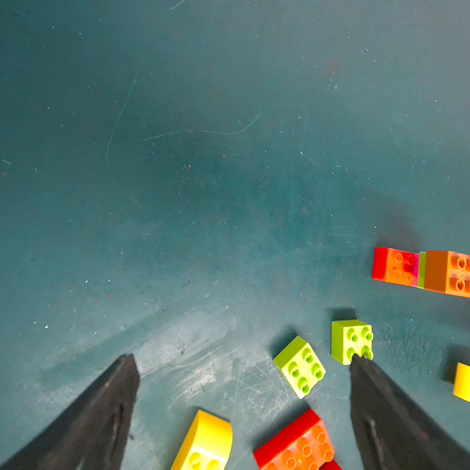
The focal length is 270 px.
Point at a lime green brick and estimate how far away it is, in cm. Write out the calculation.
Position in the image: (297, 361)
Opposite edges: (285, 377), (316, 355)
Size in the image = √((316 - 285)² + (377 - 355)²) = 38 px
Actual size ≈ 3.2 cm
Distance = focal length · actual size / size in the image = 270 · 3.2 / 38 = 22.7 cm
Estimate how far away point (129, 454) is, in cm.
20.4
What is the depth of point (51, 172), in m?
0.20
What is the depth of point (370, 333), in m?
0.25
